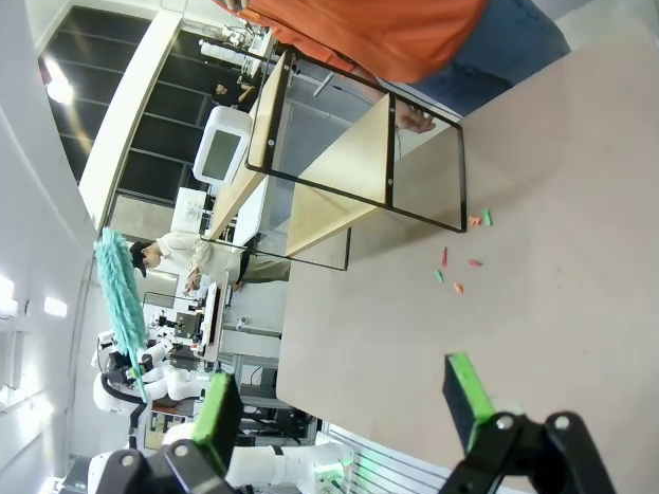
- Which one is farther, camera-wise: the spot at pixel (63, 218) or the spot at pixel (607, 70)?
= spot at pixel (63, 218)
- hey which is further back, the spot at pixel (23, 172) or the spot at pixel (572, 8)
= spot at pixel (23, 172)
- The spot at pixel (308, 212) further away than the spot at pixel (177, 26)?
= no
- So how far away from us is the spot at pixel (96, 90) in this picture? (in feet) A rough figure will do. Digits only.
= 16
